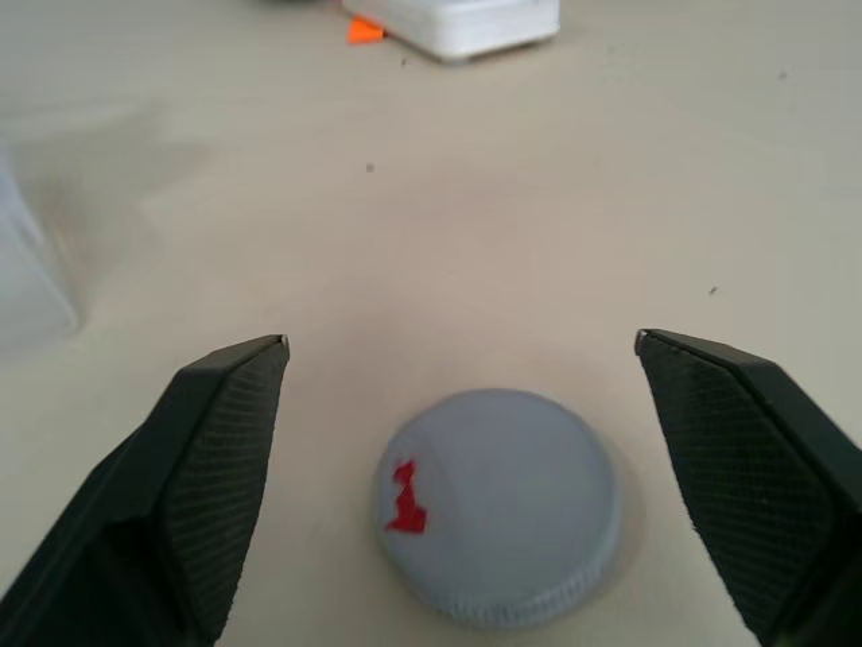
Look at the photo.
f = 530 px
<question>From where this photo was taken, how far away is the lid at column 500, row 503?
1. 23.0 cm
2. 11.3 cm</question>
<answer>2</answer>
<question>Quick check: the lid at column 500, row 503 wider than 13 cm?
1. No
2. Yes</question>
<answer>1</answer>
